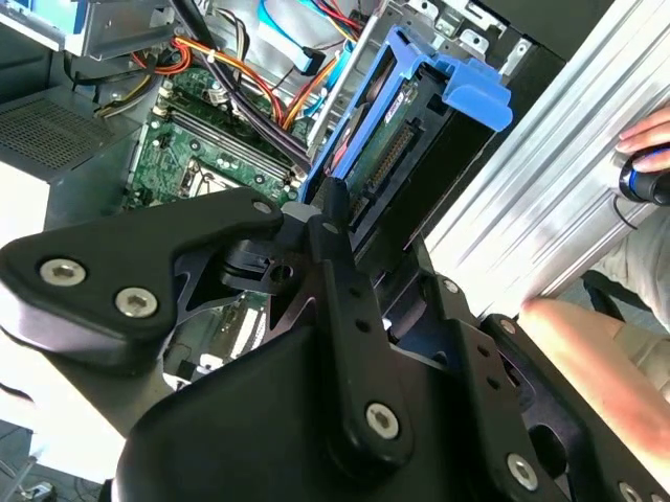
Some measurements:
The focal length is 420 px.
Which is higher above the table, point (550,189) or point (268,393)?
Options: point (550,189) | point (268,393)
point (268,393)
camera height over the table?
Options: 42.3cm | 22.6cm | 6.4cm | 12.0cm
42.3cm
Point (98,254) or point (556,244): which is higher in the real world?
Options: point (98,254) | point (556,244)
point (98,254)
